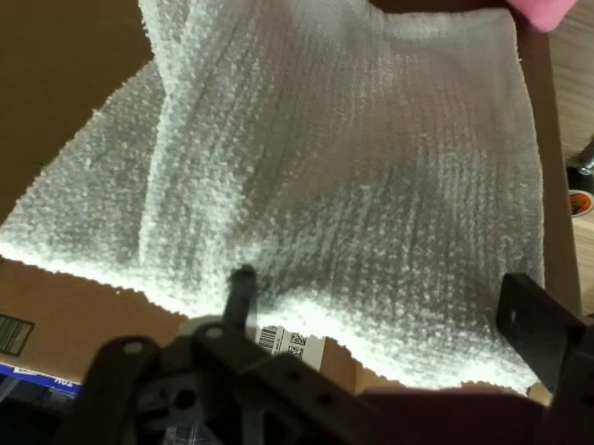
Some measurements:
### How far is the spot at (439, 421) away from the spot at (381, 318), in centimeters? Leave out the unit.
6.3

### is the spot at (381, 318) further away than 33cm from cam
no

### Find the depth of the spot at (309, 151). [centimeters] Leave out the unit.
17.4

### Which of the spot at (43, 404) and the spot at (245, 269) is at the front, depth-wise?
spot at (245, 269)

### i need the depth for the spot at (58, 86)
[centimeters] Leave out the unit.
21.0

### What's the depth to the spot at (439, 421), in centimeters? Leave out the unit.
8.7

